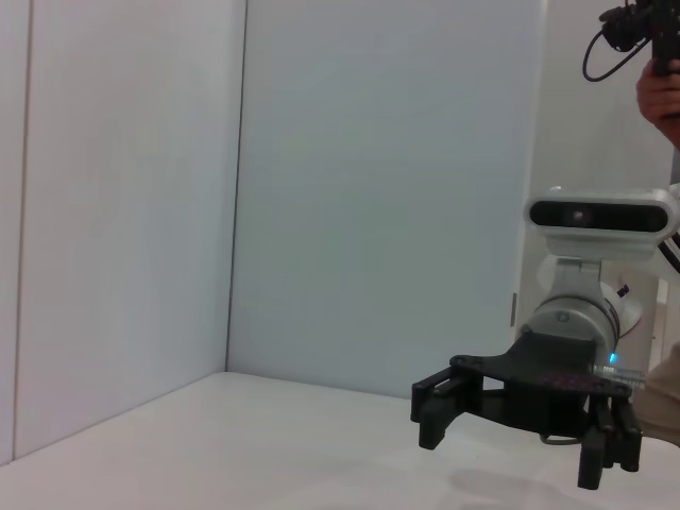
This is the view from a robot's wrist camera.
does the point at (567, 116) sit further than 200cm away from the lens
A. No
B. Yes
A
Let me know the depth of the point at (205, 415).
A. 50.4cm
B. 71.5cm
B
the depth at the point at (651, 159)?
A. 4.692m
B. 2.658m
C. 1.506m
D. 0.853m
C
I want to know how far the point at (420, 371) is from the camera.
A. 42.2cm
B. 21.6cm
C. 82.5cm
C
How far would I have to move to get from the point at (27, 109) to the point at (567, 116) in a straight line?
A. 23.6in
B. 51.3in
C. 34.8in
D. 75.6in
B
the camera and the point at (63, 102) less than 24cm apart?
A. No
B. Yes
A
